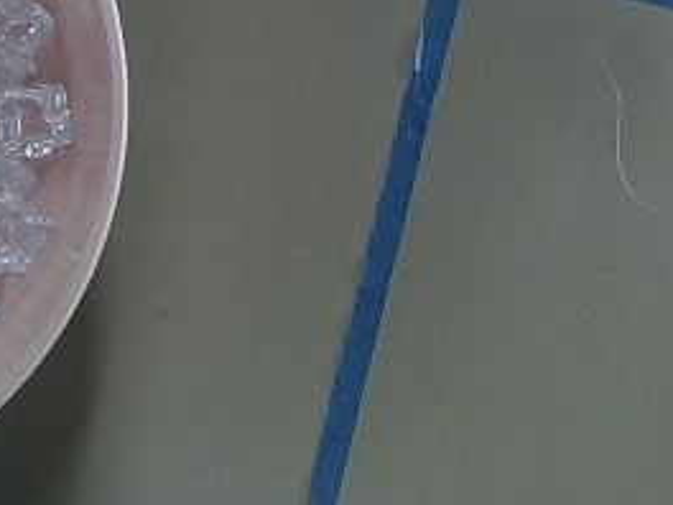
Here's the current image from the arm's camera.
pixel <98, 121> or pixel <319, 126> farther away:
Pixel <319, 126>.
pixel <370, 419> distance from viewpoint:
15.0 inches.
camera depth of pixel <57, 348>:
14.6 inches.
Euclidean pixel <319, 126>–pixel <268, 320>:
2.5 inches.
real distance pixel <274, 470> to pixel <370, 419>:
1.4 inches.
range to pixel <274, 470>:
14.9 inches.
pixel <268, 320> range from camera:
14.8 inches.
